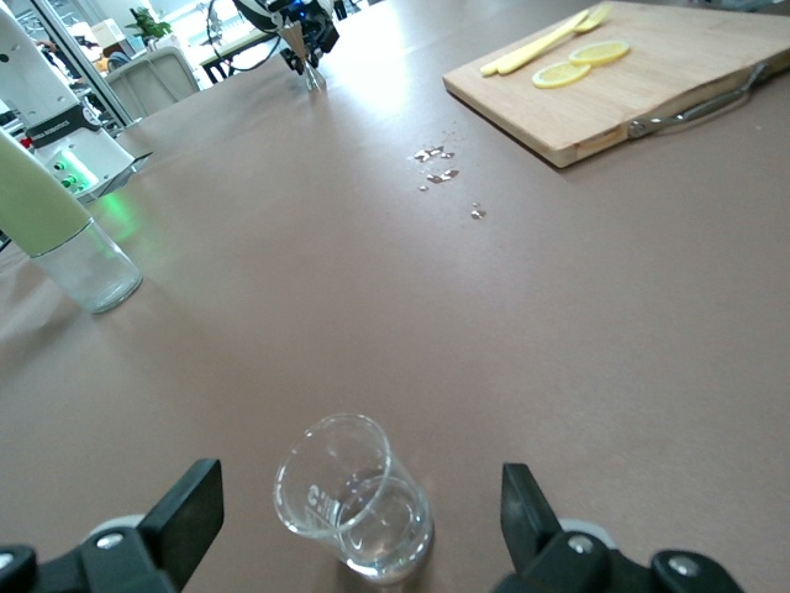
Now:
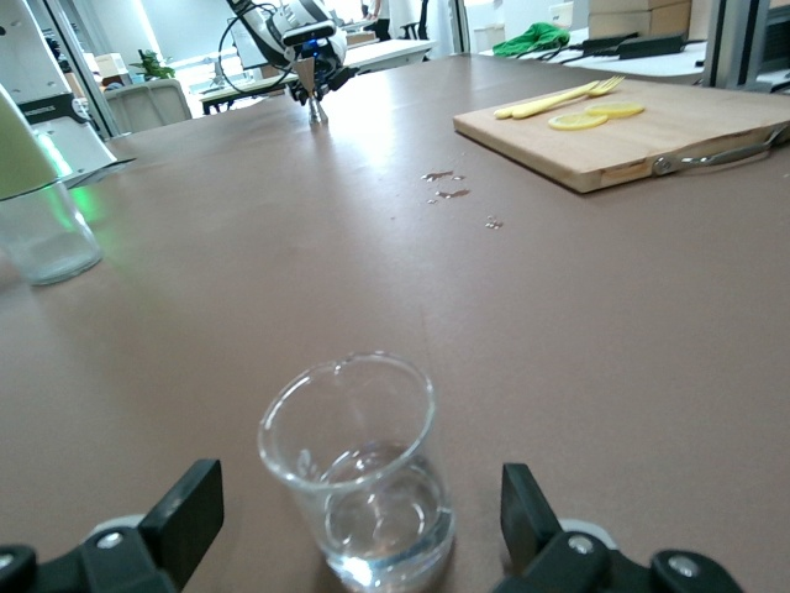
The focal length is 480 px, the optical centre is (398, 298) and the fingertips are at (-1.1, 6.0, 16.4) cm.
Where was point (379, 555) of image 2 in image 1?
[382, 553]
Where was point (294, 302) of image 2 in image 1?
[307, 316]
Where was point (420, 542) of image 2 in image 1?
[412, 531]
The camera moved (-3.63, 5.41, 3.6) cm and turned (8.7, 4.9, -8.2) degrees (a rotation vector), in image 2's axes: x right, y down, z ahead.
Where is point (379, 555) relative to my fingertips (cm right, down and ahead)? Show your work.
Match in image 1: (382, 553)
Lens distortion: small
Corrected for the turn = (382, 553) rotated by (-8.7, -4.9, 8.2) degrees = (291, 650)
Parallax in y = 650 - 555 = 95 px
Pixels from centre = 650 - 298 = 352 px
Depth = (focal length · move down - pixels from centre · move ahead) / parallax = (480 · 5.41 - 352 · 3.6) / 95 = (2596.8 - 1267.2) / 95 = 1329.6 / 95 = 14.0 cm
Right of the camera = (x - centre x) · depth / focal length = (379 - 398) · 14.0 / 480 = -0.6 cm
Down from the camera = (y - centre y) · depth / focal length = (555 - 298) · 14.0 / 480 = 7.5 cm
From the fingertips = (right, down, depth) - fingertips = (-0.6, 7.5, 14.0) - (-1.1, 6.0, 16.4) = (0.5, 1.5, -2.4) cm
Would closing now pinch that exact spot? maybe
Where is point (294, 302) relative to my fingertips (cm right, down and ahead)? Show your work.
Match in image 1: (307, 316)
Lens distortion: small
Corrected for the turn = (307, 316) rotated by (-8.7, -4.9, 8.2) degrees = (255, 374)
Parallax in y = 374 - 302 = 72 px
Pixels from centre = 374 - 298 = 76 px
Depth = (focal length · move down - pixels from centre · move ahead) / parallax = (480 · 5.41 - 76 · 3.6) / 72 = (2596.8 - 273.6) / 72 = 2323.2 / 72 = 32.3 cm
Right of the camera = (x - centre x) · depth / focal length = (294 - 398) · 32.3 / 480 = -7.0 cm
Down from the camera = (y - centre y) · depth / focal length = (302 - 298) · 32.3 / 480 = 0.3 cm
From the fingertips = (right, down, depth) - fingertips = (-7.0, 0.3, 32.3) - (-1.1, 6.0, 16.4) = (-5.9, -5.7, 15.9) cm
Would closing now pinch that exact spot? no
